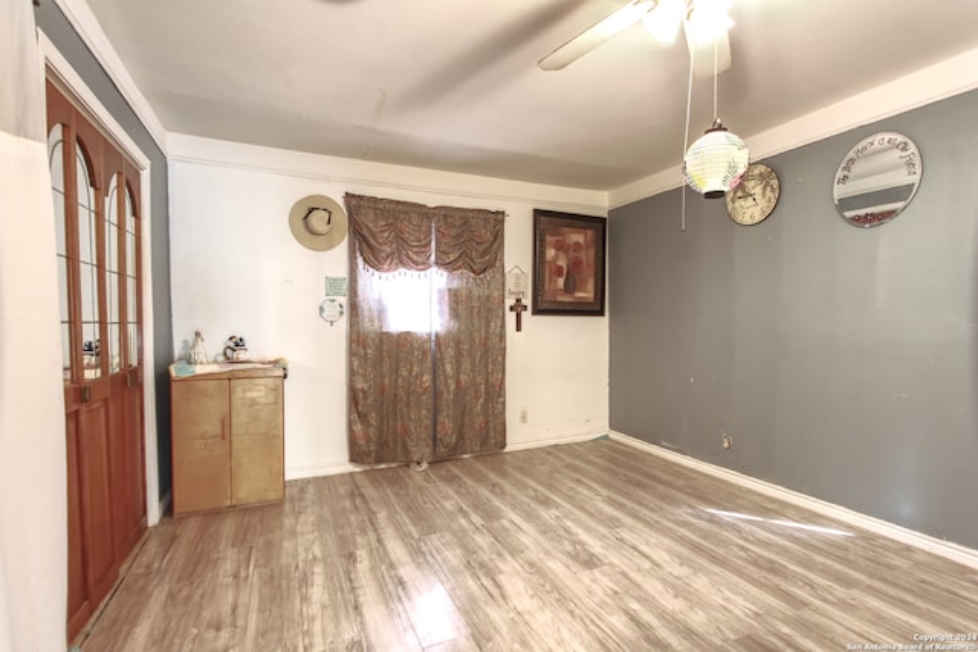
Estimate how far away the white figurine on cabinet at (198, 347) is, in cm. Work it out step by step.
Opposite edges: (195, 330), (202, 364)
Actual span ~ 22.9 cm
Span in the image = sqrt((202 - 195)**2 + (364 - 330)**2) = 35 px
Focal length ~ 440 px
Distance from the camera = focal length * actual span / span in the image = 440 * 22.9 / 35 = 287.9 cm
